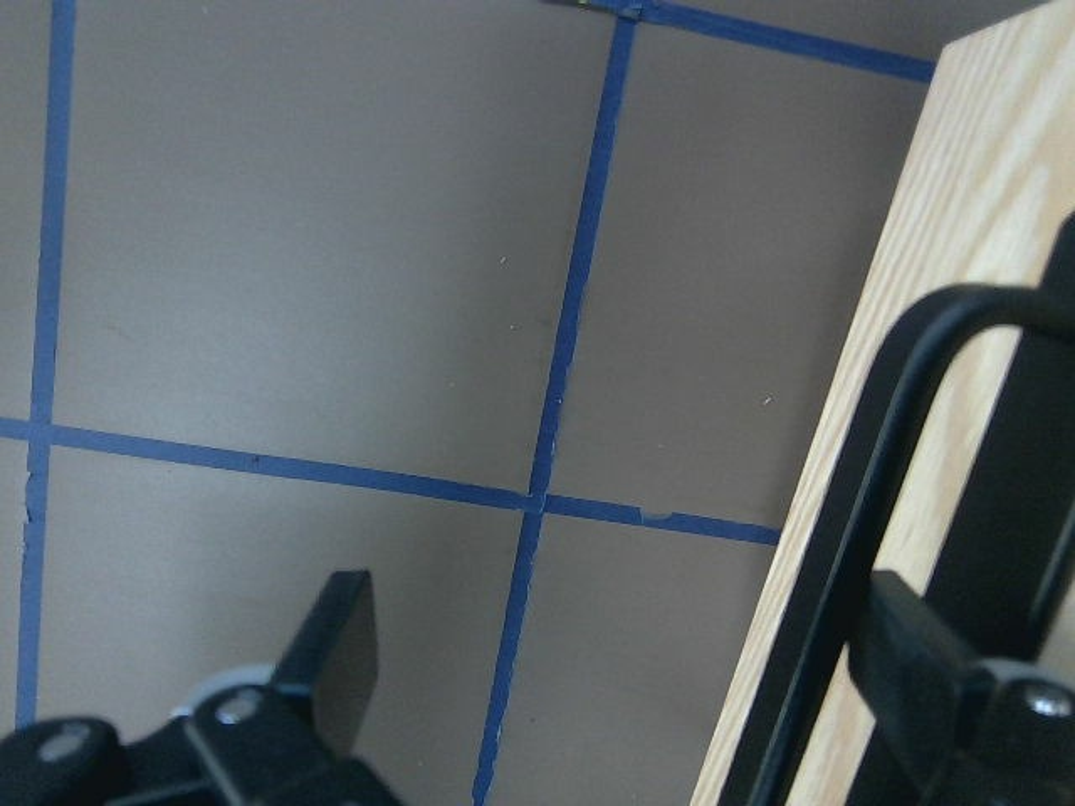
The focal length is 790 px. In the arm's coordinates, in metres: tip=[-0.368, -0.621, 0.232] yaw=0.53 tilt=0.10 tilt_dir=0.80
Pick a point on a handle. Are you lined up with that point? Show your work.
Handle: pixel (857, 506)
Going straight down, the gripper lands at: (540, 397)
Gap right in the picture ≈ 0.037 m
Gap up in the picture ≈ 0.026 m (measured in the arm's xy plane; from this camera angle, the point appears below the landing spot)
Picture right, in the arm's axes = (cos(yaw), sin(yaw)) = (cos(0.53), sin(0.53)) = (0.863, 0.506)
Picture up, in the arm's axes = (-sin(yaw), cos(yaw)) = (-0.506, 0.863)
Move = gap right × picture right + gap up × picture up = 0.037 × (0.863, 0.506) + 0.026 × (-0.506, 0.863) = (0.019, 0.041) m
New position = tip + move = (-0.368, -0.621) + (0.019, 0.041) = (-0.349, -0.580) m
Distance to move = √(0.019² + 0.041²) = 0.045 m
Lined up (within 0.02 m)? 0.045 ≥ 0.02, so no
